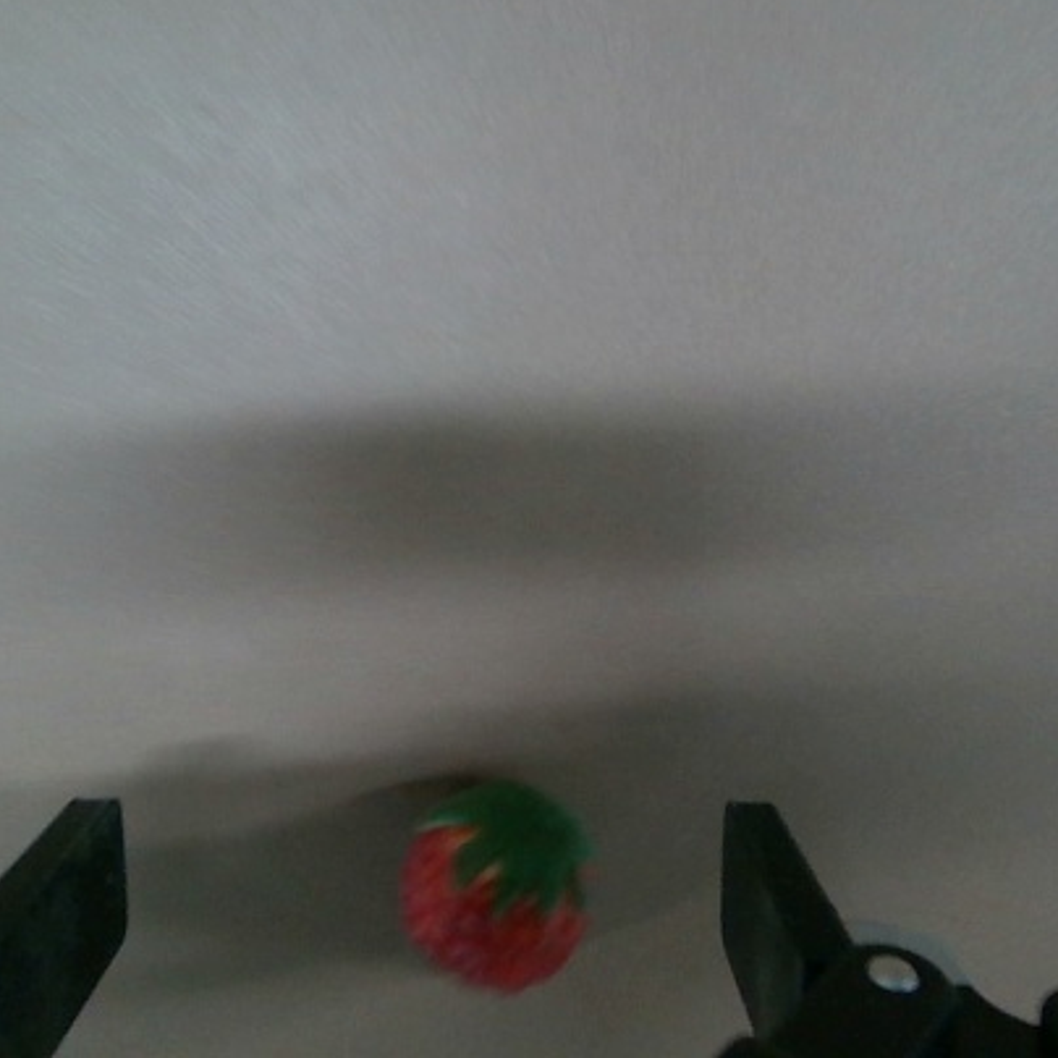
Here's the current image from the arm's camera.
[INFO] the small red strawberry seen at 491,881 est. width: 29mm.
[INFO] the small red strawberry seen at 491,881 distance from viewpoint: 156mm.
